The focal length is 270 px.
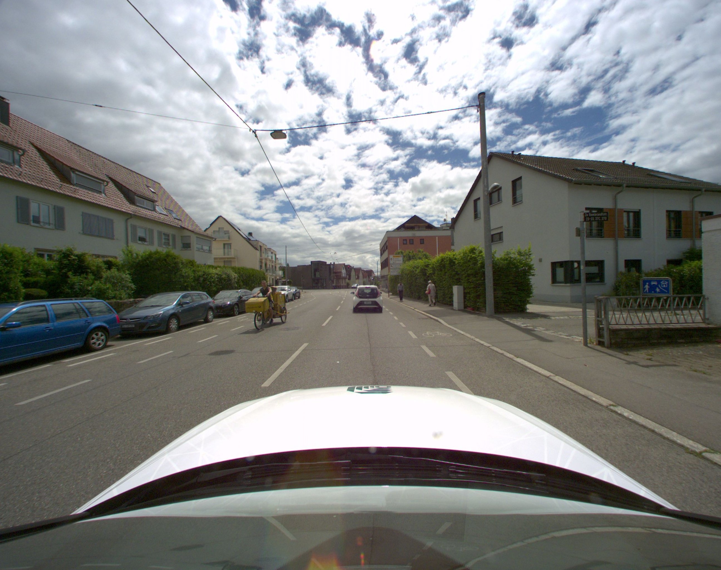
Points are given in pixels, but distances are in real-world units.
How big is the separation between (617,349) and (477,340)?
8.97ft

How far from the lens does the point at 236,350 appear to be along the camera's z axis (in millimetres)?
6455

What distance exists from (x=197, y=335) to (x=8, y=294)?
566cm

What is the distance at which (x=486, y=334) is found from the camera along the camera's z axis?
309 inches

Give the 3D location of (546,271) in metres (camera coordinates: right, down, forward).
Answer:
(10.77, -0.69, 16.03)

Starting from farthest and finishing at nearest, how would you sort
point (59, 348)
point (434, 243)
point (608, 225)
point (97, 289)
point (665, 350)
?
point (434, 243)
point (608, 225)
point (97, 289)
point (59, 348)
point (665, 350)

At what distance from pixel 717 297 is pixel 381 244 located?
2105 inches

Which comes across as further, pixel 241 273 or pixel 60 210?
pixel 241 273

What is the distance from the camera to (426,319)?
11.3 metres

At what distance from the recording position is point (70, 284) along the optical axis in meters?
12.4

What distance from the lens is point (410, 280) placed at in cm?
2427

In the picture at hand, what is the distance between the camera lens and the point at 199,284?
18.0 metres

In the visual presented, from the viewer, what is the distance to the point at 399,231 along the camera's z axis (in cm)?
4699

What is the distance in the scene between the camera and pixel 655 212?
1575 centimetres

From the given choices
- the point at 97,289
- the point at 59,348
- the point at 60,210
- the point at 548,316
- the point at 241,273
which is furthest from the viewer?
the point at 241,273

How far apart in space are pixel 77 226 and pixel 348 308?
64.0 feet

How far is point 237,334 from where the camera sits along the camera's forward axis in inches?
349

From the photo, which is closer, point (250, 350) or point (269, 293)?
point (250, 350)

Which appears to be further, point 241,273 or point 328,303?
point 241,273

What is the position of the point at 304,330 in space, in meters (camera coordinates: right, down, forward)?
(-2.06, 1.58, 9.11)

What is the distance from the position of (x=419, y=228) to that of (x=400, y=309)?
37.4 metres

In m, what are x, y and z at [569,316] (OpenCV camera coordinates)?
(7.74, 1.24, 10.25)

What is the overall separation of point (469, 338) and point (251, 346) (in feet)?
19.3
